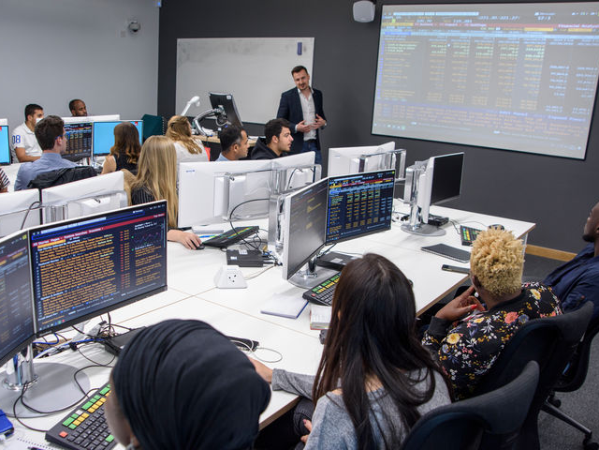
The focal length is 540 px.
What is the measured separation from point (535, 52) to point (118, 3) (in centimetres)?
550

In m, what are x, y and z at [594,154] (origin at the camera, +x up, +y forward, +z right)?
(0.64, 5.04, 2.66)

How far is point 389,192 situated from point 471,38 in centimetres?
323

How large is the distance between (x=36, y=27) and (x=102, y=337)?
620 cm

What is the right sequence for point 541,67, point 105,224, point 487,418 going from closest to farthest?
1. point 487,418
2. point 105,224
3. point 541,67

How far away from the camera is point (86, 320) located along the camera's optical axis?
161 centimetres

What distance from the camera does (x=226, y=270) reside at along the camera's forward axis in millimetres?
2410

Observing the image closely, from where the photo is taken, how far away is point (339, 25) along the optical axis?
6.26 m

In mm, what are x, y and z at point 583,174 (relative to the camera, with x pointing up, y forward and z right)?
(460, 5116, 2603)

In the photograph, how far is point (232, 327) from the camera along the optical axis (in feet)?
6.52

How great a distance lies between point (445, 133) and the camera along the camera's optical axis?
5732 mm

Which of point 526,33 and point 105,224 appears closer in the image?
point 105,224

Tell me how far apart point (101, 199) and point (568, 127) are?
4484 mm

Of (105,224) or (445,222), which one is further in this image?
(445,222)

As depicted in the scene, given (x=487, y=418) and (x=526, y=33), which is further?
(x=526, y=33)

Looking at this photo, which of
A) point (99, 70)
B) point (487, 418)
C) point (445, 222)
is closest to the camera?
point (487, 418)

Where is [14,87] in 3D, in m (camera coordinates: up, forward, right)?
(1.71, 6.49, -3.55)

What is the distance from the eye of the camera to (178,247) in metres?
2.86

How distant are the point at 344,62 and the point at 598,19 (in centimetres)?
251

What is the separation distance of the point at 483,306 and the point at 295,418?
955 millimetres

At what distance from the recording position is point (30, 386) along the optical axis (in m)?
1.49

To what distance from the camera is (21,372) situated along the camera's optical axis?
147cm

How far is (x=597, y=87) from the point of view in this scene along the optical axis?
4913mm
